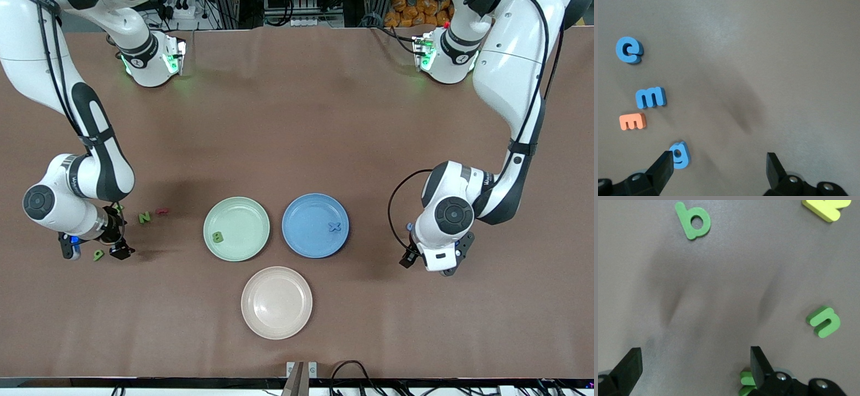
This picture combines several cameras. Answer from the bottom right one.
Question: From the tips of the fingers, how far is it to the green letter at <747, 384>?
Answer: 6.4cm

